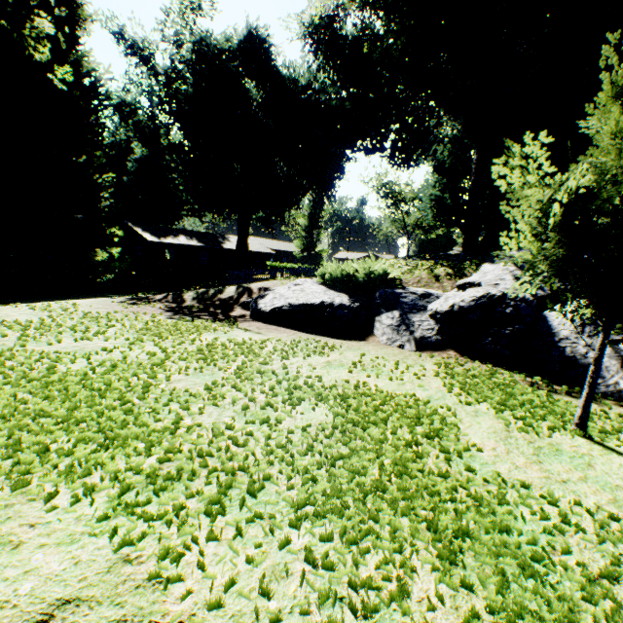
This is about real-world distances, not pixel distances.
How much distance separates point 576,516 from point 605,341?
7.85 feet

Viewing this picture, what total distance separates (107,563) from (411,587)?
1978mm

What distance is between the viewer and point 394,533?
241 centimetres

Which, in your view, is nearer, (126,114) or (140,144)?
(126,114)

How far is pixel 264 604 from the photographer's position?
1.88 m

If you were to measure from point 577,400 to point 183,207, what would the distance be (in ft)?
136

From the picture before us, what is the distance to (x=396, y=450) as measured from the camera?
11.4 feet

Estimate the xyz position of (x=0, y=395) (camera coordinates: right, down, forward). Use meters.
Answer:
(-3.94, 1.07, 3.95)

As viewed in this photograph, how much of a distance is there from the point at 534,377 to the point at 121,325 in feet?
31.7

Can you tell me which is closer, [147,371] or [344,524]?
[344,524]

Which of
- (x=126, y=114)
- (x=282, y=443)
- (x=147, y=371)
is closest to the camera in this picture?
(x=282, y=443)

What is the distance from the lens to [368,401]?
474 cm

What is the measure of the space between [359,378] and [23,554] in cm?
465

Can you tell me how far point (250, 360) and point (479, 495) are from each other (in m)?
4.27

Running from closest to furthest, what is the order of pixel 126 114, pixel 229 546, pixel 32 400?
1. pixel 229 546
2. pixel 32 400
3. pixel 126 114

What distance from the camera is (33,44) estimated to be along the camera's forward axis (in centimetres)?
1309

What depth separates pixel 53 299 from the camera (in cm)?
1512

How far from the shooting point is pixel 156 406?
157 inches

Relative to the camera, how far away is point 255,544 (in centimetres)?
223

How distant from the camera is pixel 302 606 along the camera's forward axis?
1886mm

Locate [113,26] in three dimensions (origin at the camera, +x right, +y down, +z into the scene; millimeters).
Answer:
(-19168, -27550, 30141)

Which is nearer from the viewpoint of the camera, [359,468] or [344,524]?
[344,524]

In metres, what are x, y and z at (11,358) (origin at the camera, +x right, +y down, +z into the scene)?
(-4.97, 0.78, 5.16)
